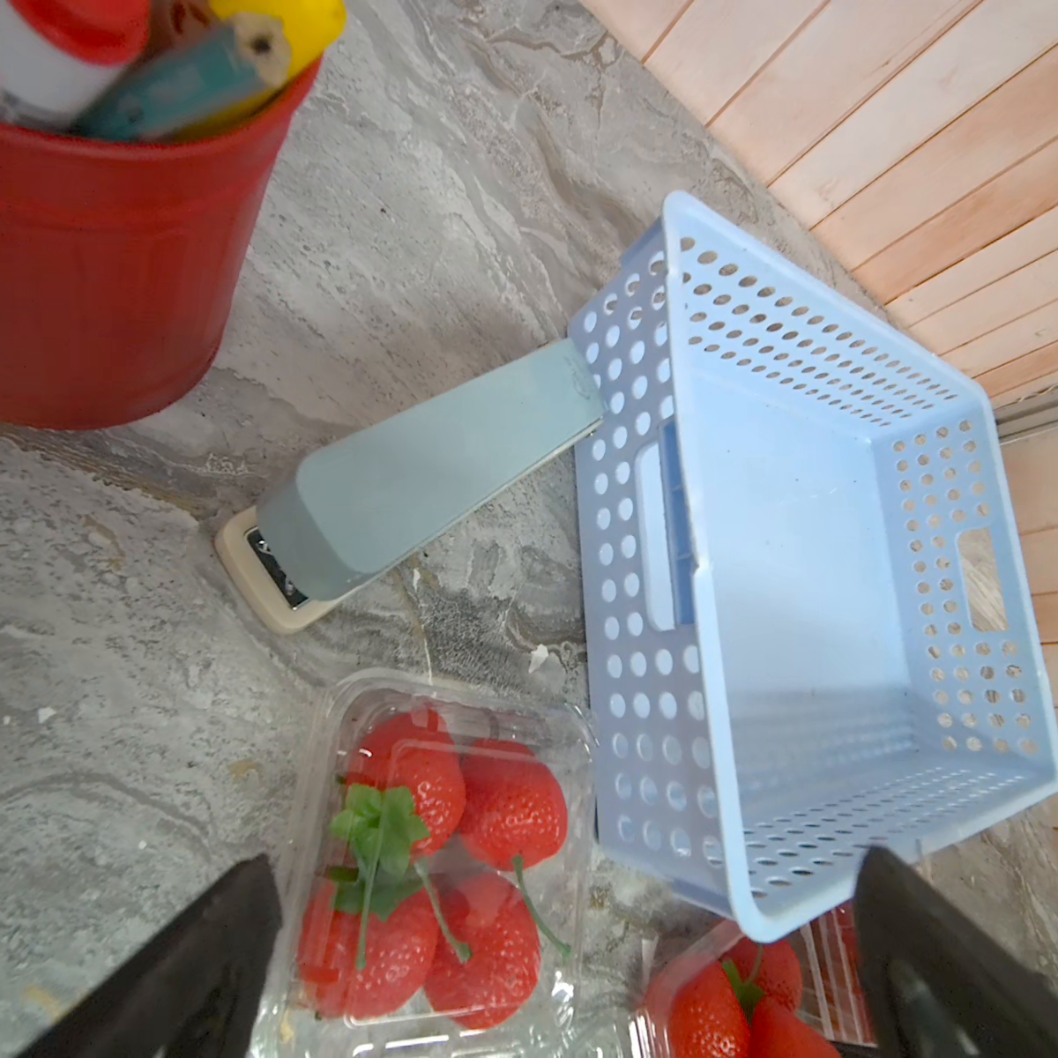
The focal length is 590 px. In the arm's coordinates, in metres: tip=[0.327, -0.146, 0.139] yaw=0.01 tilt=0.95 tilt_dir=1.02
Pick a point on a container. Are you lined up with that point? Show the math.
Container: at (821, 707)
Spot straight below the gripper: (367, 816)
Gap right in the picture ≈ 0.290 m
Gap up in the picture ≈ 0.034 m
Picture right, in the arm's axes = (cos(yaw), sin(yaw)) = (cos(0.01), sin(0.01)) = (1.000, 0.010)
Picture up, in the arm's axes = (-sin(yaw), cos(yaw)) = (-0.010, 1.000)
Move = gap right × picture right + gap up × picture up = 0.290 × (1.000, 0.010) + 0.034 × (-0.010, 1.000) = (0.290, 0.037) m
New position = tip + move = (0.327, -0.146) + (0.290, 0.037) = (0.617, -0.109) m
Length of the move = √(0.290² + 0.037²) = 0.292 m
Lined up (within 0.02 m)? 0.292 ≥ 0.02, so no
